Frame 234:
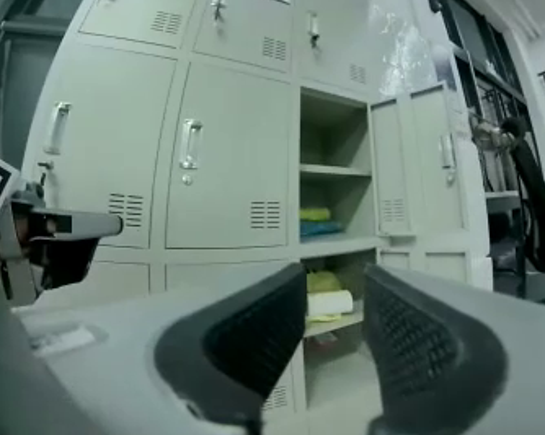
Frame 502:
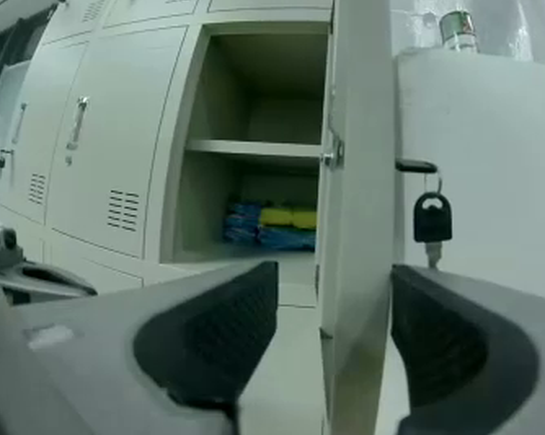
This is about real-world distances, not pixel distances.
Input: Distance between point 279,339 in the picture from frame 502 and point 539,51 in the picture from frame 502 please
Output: Roughly 143.3 cm.
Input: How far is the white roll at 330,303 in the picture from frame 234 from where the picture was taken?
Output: Roughly 73.3 cm.
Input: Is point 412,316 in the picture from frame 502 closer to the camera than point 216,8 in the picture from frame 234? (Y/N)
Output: Y.
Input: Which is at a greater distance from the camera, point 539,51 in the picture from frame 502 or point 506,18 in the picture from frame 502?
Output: Point 539,51 in the picture from frame 502.
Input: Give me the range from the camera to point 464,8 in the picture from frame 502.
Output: Roughly 23.9 cm.
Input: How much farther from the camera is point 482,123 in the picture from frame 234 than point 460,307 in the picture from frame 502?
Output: 166.6 cm.
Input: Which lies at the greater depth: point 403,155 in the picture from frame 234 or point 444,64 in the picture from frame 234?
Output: Point 444,64 in the picture from frame 234.
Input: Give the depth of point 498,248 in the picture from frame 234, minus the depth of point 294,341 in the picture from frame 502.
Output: 76.4 cm.
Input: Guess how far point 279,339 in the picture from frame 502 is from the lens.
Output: Roughly 37.0 cm.
